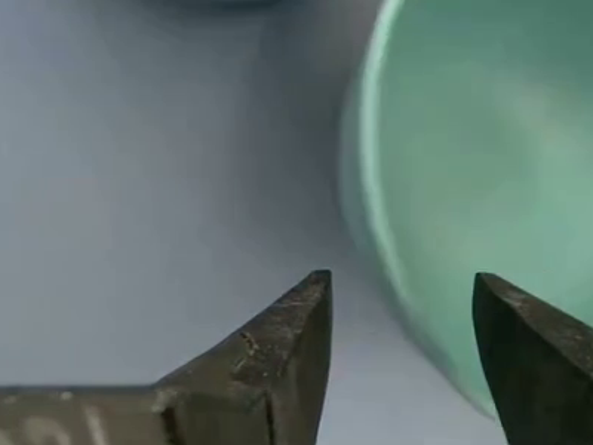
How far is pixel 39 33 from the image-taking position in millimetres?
153

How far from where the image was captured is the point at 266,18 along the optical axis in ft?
0.56

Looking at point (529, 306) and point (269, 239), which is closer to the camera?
point (529, 306)

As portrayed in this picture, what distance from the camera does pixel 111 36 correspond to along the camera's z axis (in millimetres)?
158

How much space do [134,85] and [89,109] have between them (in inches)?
0.60

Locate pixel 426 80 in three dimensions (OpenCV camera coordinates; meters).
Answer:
(0.051, -0.055, 0.180)

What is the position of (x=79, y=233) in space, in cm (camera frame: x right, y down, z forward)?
(-6.5, 0.3, 15.5)

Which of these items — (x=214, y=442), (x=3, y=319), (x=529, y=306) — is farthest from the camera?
(x=3, y=319)

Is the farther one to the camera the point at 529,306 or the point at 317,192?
the point at 317,192

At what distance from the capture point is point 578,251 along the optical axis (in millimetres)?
182

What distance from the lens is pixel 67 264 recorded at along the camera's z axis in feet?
0.51

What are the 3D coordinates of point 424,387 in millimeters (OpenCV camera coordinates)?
(51, 65, 185)

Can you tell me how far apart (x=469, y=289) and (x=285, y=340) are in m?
0.13

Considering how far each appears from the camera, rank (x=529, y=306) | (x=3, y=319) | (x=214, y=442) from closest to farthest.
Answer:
(x=214, y=442)
(x=529, y=306)
(x=3, y=319)

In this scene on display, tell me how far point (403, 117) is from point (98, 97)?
0.10 meters

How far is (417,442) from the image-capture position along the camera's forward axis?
0.602 ft

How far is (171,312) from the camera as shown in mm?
162

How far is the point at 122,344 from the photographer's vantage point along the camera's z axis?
0.16 metres

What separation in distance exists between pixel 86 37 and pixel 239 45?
0.155ft

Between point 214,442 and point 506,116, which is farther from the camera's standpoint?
point 506,116

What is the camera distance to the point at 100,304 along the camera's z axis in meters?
0.16

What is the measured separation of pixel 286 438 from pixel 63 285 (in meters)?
0.11

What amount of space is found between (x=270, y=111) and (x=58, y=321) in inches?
3.69
